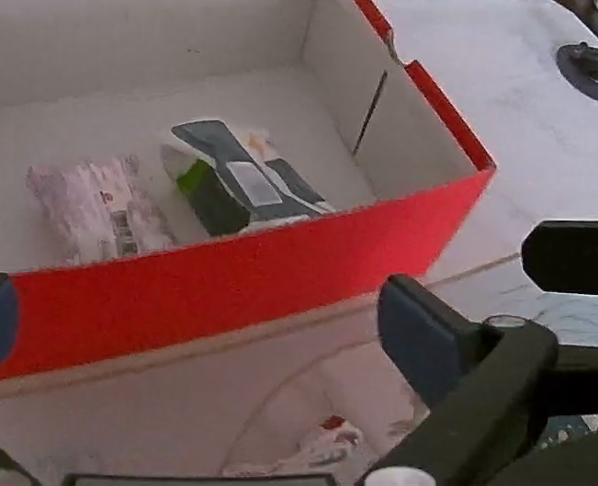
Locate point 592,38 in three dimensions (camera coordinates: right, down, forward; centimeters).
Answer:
(31.0, -19.7, 64.7)

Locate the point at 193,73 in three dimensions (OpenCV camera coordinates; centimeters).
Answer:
(-7.5, -12.0, 47.7)

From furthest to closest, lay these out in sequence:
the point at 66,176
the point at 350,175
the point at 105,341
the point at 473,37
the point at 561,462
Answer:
the point at 473,37 → the point at 350,175 → the point at 66,176 → the point at 105,341 → the point at 561,462

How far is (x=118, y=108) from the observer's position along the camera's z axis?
0.449 m

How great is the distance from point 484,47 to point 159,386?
0.423 meters

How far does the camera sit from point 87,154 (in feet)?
1.381

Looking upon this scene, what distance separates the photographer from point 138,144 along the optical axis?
437 mm

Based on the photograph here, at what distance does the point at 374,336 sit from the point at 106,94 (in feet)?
0.795

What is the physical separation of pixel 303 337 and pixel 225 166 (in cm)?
10.6

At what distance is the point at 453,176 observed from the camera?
375 mm

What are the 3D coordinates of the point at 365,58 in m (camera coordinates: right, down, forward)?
(0.043, -0.115, 0.425)

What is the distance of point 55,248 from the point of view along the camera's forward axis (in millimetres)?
378

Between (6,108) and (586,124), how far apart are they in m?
0.472

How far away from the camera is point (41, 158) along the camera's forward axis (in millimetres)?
411

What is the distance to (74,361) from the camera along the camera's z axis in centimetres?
33.6

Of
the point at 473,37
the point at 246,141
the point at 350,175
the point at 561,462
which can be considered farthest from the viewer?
the point at 473,37

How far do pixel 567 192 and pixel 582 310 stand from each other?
10.6cm

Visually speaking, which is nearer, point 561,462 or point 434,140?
point 561,462

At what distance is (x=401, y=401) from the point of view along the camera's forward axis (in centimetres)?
37.8

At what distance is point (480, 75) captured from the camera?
56.4 centimetres

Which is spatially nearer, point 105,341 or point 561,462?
point 561,462

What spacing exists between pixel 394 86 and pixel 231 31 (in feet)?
0.422

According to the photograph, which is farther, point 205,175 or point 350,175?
point 350,175
